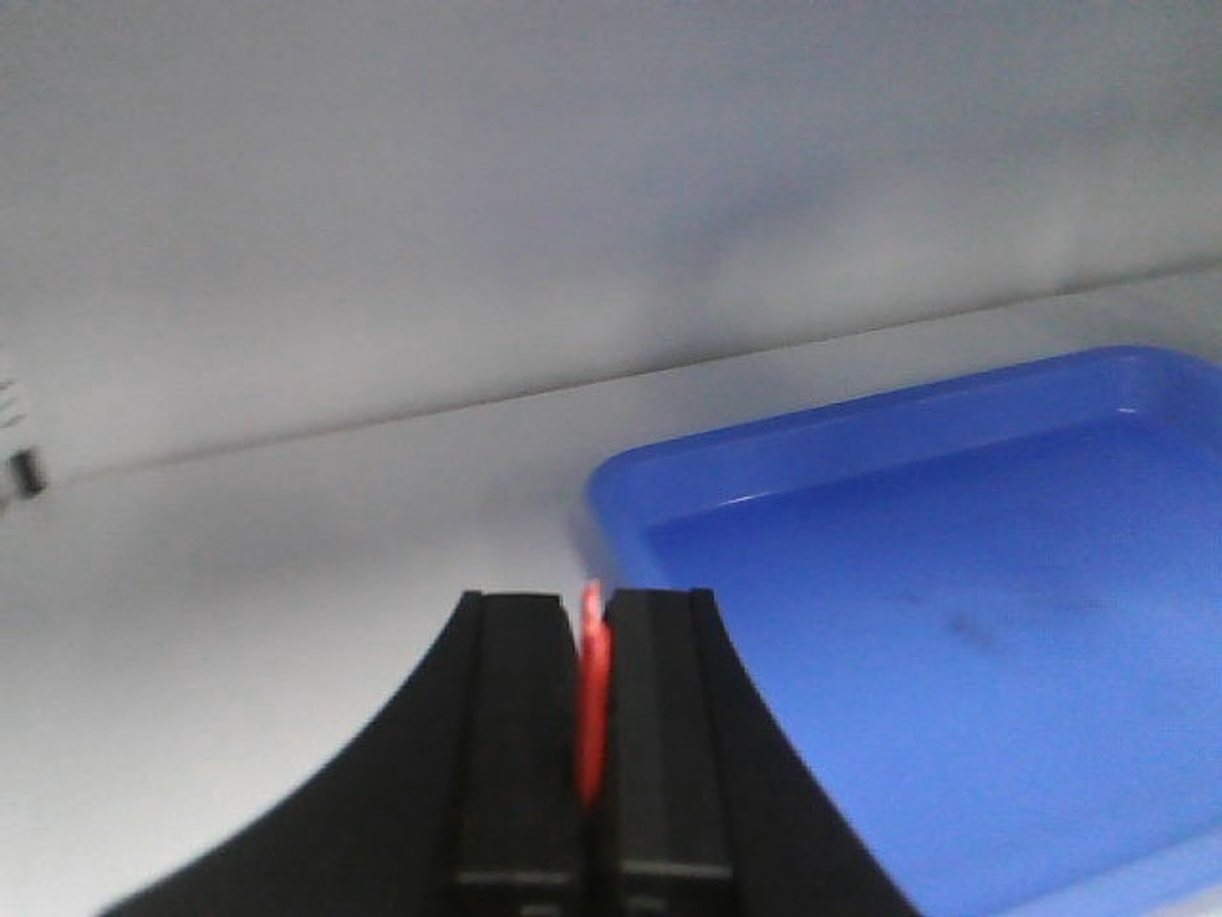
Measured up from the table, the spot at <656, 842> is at 19.4cm.
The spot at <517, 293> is 6.1cm above the table.
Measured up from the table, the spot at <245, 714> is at 0.0cm.
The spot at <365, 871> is 20.0cm above the table.
